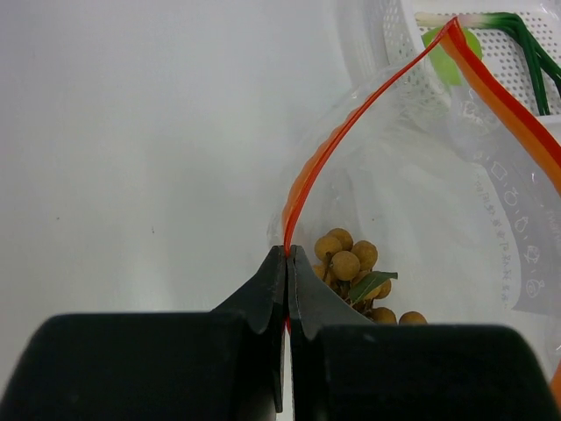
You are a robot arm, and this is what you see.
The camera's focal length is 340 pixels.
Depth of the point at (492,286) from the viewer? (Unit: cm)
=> Maybe 39.2 cm.
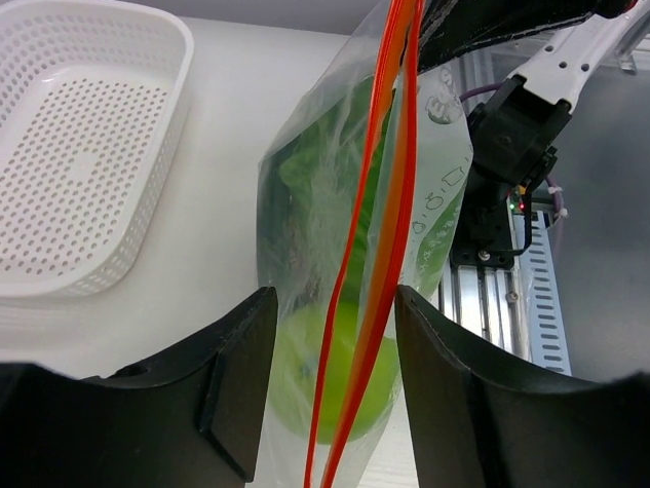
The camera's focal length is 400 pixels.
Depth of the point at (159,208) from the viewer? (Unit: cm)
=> Maybe 44.8 cm.
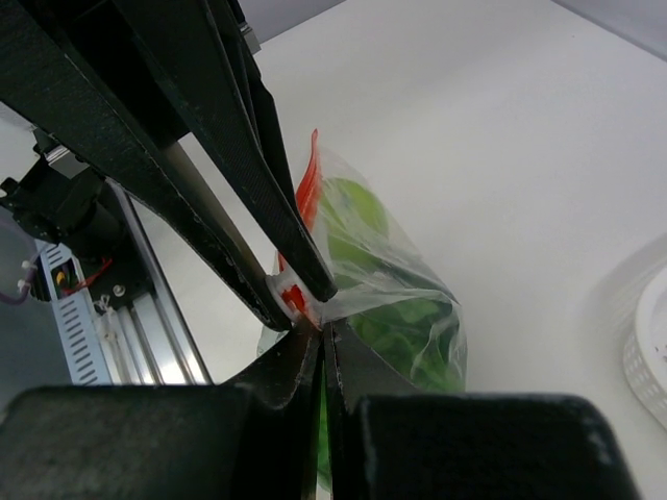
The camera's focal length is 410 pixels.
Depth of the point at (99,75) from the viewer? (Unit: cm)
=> Maybe 8.1 cm.
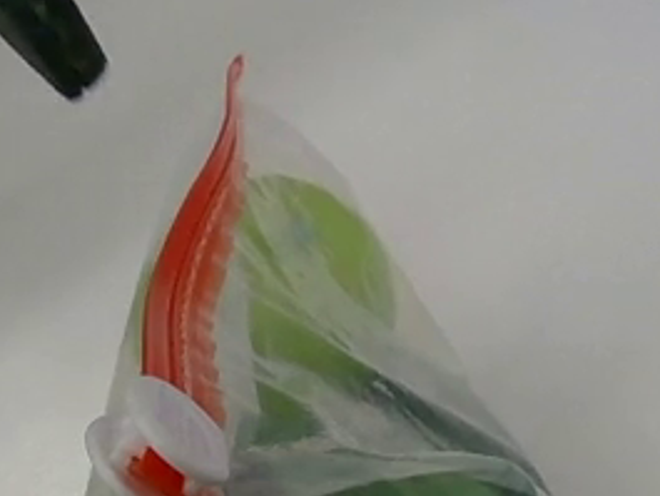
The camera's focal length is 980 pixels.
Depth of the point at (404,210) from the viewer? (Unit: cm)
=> Maybe 50.7 cm.
